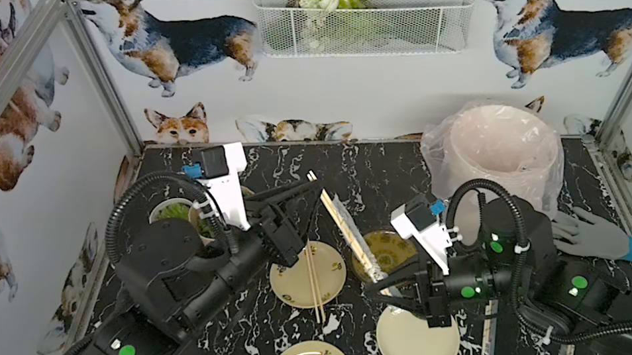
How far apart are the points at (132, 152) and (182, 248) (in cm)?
93.9
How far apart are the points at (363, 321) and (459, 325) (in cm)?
18.1
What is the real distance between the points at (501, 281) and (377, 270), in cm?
14.9
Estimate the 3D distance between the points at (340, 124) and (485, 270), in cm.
75.4
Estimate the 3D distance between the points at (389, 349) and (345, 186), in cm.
40.6
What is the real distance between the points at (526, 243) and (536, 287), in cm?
6.3
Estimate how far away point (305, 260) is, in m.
1.005
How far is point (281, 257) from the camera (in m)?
0.512
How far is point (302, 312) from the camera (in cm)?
95.4
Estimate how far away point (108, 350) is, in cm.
44.5
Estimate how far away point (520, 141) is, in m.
0.943
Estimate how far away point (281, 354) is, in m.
0.884
